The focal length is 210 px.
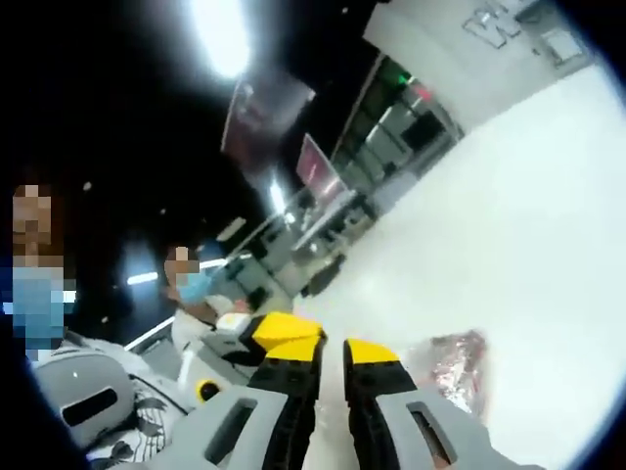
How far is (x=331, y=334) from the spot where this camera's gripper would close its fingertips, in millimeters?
147

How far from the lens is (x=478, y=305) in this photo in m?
0.118

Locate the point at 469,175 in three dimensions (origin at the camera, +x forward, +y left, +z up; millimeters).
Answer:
(345, -308, 143)

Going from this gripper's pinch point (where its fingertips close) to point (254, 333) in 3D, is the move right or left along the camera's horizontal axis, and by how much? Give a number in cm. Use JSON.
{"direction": "left", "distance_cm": 5.7}

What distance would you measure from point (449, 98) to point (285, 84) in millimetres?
2643

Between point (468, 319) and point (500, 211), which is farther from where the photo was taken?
point (500, 211)

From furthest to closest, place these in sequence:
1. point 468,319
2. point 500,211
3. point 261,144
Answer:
point 261,144
point 500,211
point 468,319

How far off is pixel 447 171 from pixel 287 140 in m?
0.559

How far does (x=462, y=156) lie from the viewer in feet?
1.765

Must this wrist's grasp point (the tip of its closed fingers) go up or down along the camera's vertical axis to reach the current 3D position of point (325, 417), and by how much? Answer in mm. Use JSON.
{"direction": "down", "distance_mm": 86}

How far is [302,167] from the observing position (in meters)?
0.857

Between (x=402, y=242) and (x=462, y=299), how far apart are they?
0.230 meters

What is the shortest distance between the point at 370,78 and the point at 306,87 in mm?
3660

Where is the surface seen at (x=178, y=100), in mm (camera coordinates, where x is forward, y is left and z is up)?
(1402, 1589, 1544)

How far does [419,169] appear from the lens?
212.2cm

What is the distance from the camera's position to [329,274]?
55.3cm

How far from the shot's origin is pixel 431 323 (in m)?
0.145

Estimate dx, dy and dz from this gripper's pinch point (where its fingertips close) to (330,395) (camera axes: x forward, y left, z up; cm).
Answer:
(2.1, 0.7, -8.0)

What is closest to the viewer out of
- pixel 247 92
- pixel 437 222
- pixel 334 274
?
pixel 437 222

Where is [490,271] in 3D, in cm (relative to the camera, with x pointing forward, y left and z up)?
(13.2, -13.9, -2.4)

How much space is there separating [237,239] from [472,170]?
4364 mm

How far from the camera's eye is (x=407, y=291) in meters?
0.217

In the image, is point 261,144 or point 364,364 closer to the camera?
point 364,364

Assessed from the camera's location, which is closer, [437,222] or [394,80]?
[437,222]

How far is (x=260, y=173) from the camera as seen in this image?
2.907 feet

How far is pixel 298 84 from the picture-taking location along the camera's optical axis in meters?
0.497

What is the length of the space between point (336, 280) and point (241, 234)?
410.0cm
